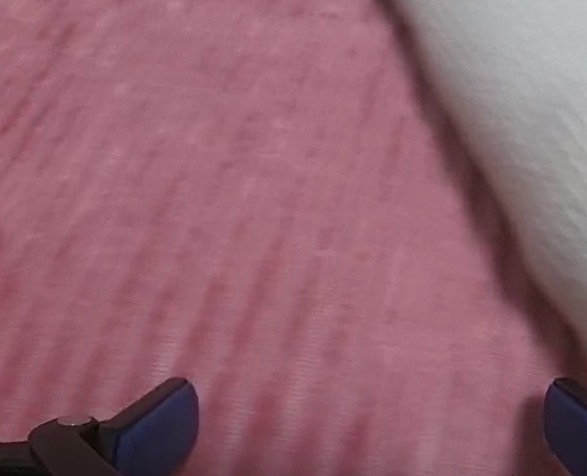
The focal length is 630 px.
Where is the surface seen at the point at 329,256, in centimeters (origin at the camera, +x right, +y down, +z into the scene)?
(1.0, 0.5, 17.9)

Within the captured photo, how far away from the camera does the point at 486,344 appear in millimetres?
161

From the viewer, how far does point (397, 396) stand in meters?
0.15

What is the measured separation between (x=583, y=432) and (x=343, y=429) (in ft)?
0.20

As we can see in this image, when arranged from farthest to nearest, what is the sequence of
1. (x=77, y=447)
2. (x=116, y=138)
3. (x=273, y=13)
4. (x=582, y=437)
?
(x=273, y=13)
(x=116, y=138)
(x=582, y=437)
(x=77, y=447)

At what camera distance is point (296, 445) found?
15.1 cm

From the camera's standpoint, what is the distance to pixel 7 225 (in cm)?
18.7

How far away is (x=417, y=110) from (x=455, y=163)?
0.03 metres

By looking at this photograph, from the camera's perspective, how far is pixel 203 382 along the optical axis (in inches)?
6.34

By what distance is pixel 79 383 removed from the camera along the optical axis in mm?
161

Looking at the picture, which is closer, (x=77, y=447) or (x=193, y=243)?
(x=77, y=447)

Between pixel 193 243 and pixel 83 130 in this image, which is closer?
pixel 193 243

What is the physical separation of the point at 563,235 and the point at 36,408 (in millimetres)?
148

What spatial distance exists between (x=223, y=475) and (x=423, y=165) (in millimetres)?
112

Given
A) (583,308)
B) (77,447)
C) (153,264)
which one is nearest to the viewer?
(77,447)

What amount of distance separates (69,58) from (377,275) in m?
0.15

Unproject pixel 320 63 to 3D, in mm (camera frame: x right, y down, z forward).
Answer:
(9, -63, 219)

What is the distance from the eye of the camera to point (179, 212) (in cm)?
18.8

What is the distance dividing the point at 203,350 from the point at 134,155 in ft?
0.24

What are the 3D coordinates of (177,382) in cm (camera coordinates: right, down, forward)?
(-2.5, 3.1, 13.1)

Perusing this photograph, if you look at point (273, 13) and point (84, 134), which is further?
point (273, 13)

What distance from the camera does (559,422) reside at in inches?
4.92

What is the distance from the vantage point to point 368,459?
147 millimetres
